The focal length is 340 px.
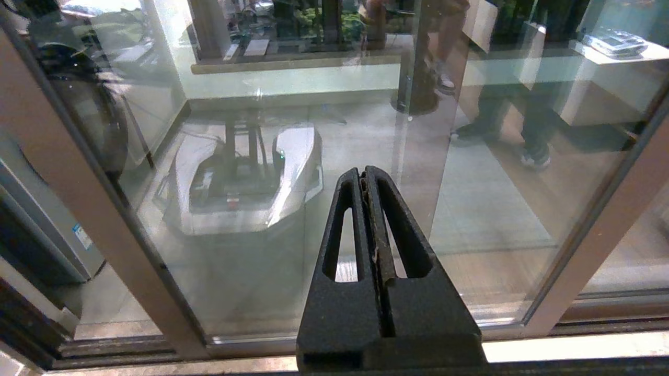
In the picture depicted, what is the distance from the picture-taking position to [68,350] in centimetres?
105.6

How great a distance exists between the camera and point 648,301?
1232 millimetres

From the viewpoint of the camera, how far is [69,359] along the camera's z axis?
1069 mm

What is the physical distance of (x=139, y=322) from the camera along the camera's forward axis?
107.3 centimetres

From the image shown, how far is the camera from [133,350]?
1.07 metres

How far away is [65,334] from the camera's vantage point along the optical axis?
1046 millimetres

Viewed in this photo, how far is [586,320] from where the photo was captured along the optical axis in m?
1.29

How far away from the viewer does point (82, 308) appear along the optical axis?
3.499 ft
